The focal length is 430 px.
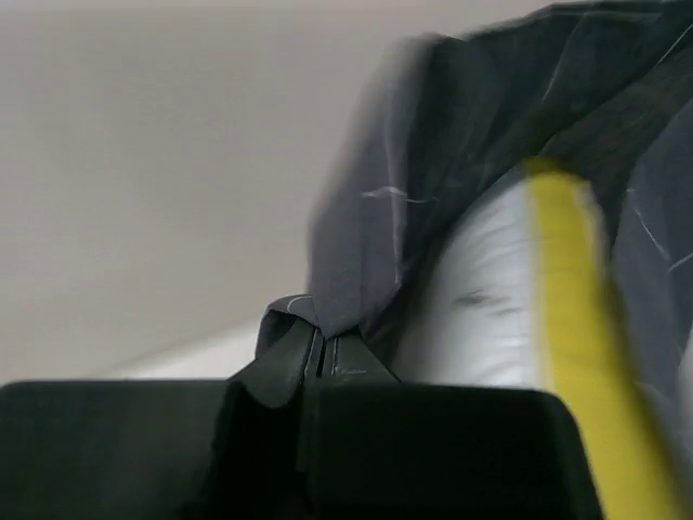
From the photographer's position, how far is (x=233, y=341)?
29.24 inches

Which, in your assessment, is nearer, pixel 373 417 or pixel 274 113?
pixel 373 417

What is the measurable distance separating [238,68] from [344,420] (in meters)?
0.479

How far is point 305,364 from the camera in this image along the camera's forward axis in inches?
3.49

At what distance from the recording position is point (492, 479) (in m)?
0.030

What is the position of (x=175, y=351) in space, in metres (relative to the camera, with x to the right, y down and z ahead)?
(-0.285, 0.146, 0.708)

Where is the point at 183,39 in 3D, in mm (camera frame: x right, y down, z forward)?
(-155, -213, 400)

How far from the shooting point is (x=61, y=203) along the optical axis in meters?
0.447

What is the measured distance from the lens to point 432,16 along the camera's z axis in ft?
1.744

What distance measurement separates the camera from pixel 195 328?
27.62 inches

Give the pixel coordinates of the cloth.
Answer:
(433, 141)

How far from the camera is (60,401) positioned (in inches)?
1.31

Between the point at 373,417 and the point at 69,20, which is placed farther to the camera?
the point at 69,20

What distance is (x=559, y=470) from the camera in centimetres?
3.0

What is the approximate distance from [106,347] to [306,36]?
515mm

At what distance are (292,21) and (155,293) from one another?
15.75 inches

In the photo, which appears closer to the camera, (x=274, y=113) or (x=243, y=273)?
(x=274, y=113)

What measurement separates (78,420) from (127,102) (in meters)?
0.458
